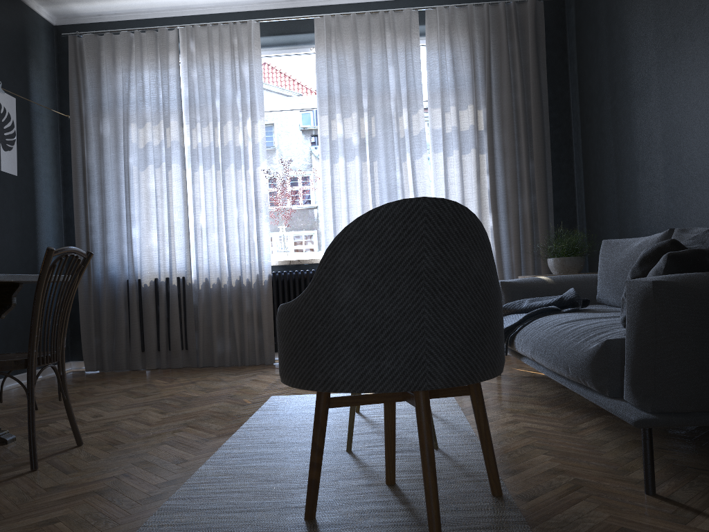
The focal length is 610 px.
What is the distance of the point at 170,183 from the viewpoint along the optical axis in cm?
498

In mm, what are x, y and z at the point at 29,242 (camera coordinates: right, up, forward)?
(-2498, 254, 4717)

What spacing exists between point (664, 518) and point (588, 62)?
3.86 meters

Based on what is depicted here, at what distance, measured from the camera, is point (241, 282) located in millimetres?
4914

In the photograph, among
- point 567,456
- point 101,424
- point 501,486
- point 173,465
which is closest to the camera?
point 501,486

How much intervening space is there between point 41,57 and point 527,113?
13.0 ft

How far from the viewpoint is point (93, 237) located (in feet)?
16.6

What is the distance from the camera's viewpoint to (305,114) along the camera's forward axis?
17.5 ft

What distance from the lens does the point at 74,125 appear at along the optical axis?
504 centimetres

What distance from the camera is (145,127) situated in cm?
503

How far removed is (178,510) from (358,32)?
4.16 metres

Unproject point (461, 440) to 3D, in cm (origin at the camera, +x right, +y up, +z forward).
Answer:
(40, -62, 232)

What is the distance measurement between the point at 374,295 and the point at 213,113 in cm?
393

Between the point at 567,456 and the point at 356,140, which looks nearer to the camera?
the point at 567,456

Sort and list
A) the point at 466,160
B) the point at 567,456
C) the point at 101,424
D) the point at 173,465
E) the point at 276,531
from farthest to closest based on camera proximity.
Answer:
the point at 466,160
the point at 101,424
the point at 173,465
the point at 567,456
the point at 276,531

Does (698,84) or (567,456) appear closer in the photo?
(567,456)

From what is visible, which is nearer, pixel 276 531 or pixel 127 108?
pixel 276 531

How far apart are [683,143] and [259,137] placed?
306 centimetres

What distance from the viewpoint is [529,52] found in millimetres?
4861

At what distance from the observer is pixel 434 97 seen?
192 inches

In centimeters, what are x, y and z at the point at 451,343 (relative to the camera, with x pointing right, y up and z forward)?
(23, -16, 148)

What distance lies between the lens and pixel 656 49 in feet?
11.3

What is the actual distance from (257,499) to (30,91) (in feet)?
14.2
